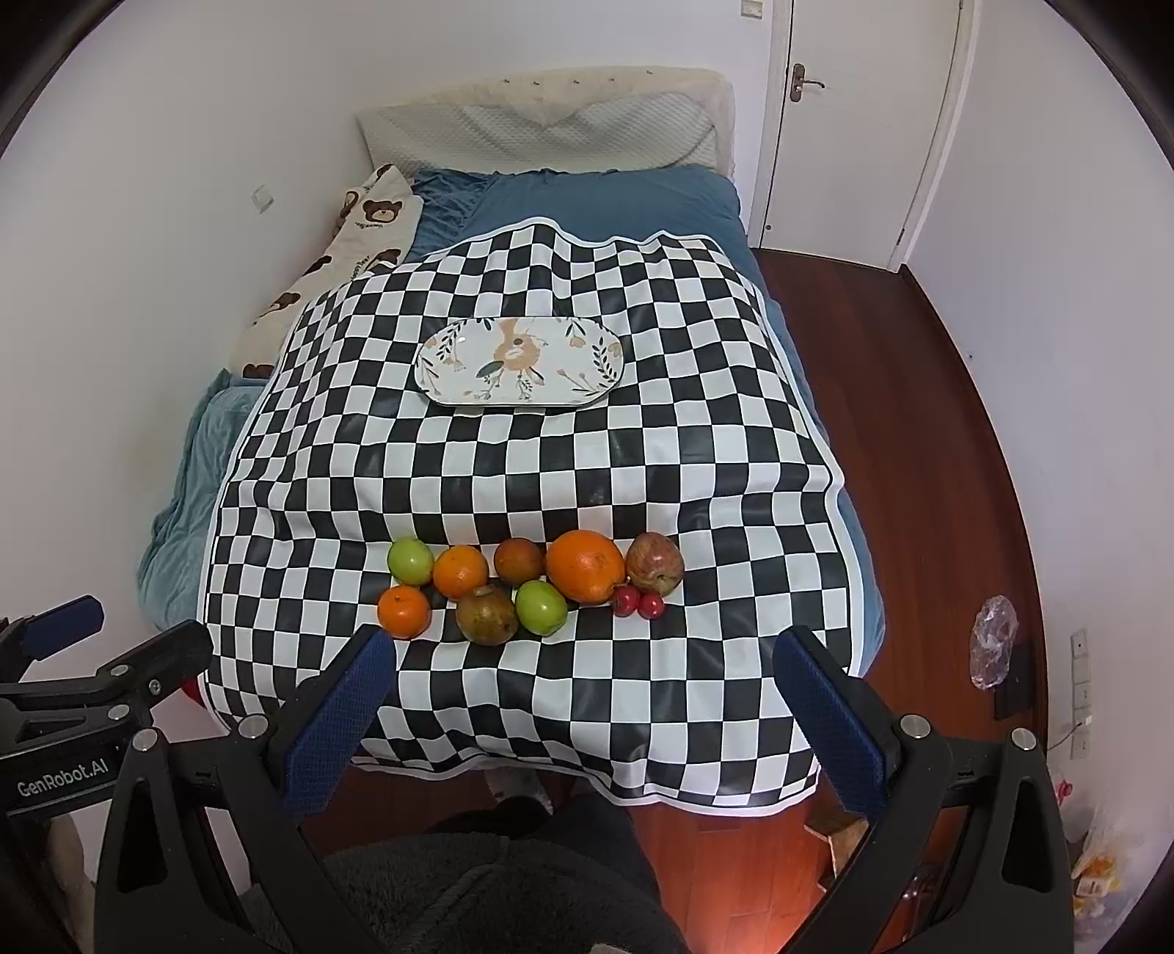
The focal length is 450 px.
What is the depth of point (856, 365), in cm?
187.4
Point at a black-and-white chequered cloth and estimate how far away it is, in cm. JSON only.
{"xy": [703, 448], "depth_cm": 43.1}
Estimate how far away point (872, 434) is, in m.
1.716
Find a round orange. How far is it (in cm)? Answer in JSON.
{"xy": [585, 564], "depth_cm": 39.1}
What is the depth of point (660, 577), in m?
0.400
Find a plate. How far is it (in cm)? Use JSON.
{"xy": [483, 362], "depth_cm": 52.2}
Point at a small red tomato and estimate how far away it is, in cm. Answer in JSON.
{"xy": [625, 597], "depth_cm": 39.8}
